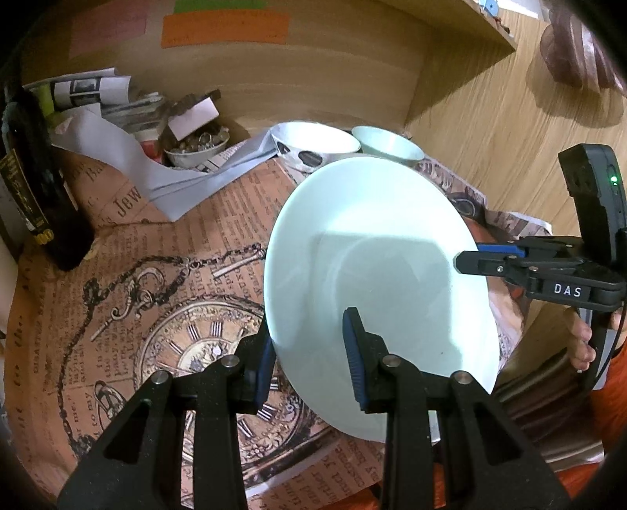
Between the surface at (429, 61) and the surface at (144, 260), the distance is 623mm.
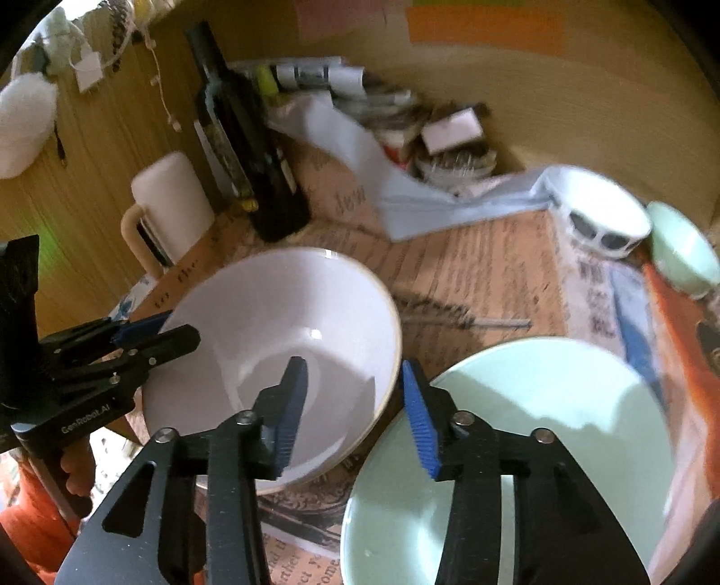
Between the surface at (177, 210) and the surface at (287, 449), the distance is 298mm.
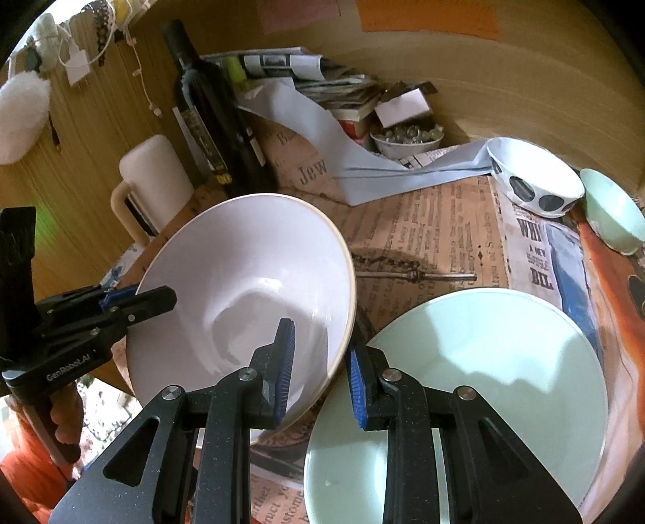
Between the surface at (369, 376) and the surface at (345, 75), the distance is 372mm.
